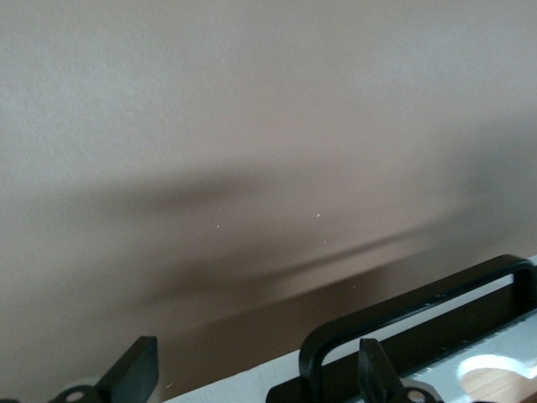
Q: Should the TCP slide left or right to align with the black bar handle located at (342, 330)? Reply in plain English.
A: Going by the photo, right.
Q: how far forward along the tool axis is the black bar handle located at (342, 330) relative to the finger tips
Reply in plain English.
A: Approx. 2.0 cm.
